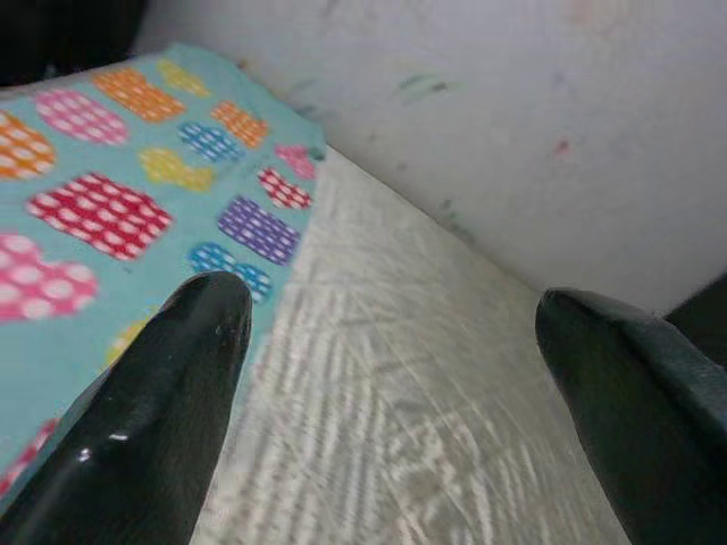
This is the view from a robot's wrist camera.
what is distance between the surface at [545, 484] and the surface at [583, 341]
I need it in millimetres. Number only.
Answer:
795
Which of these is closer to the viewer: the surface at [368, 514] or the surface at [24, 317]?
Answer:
surface at [24, 317]
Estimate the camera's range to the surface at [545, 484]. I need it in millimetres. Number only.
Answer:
760
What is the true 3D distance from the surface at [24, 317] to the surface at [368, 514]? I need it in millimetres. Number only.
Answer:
405
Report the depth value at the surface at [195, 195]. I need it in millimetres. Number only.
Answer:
734
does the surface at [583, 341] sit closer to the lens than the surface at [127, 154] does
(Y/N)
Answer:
Y
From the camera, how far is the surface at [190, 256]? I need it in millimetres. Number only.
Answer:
631
